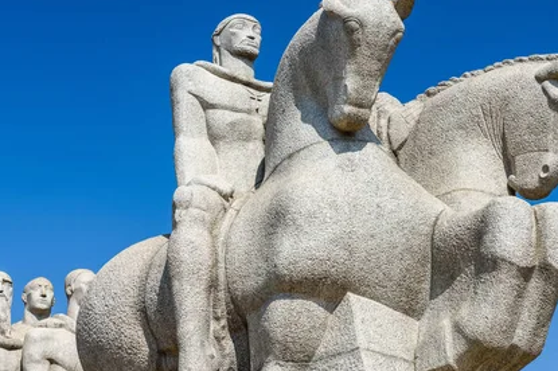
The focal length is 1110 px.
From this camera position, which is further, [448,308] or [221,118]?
[221,118]

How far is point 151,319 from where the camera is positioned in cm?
624

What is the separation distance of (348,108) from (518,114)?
0.97 meters

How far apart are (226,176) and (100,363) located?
1.34 metres

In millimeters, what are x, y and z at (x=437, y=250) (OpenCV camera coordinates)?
(818, 336, 5708)

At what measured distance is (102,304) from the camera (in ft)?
21.3

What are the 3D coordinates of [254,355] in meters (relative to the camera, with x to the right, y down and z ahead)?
(-0.13, 0.88, 5.76)

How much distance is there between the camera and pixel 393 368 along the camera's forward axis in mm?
5434

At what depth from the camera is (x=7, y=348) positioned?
12.5m

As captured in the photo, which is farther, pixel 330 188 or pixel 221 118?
pixel 221 118

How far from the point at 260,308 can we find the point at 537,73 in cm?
198

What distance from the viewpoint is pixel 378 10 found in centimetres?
582

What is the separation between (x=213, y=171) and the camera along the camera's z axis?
262 inches

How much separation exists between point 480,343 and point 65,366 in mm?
7599

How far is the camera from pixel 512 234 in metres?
5.32

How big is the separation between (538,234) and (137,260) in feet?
7.72

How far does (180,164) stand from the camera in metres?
6.62

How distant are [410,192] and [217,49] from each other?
2.11 m

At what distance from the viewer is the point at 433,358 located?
5504 mm

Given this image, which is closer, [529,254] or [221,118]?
[529,254]

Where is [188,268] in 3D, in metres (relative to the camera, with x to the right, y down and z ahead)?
(-0.47, 0.43, 5.83)
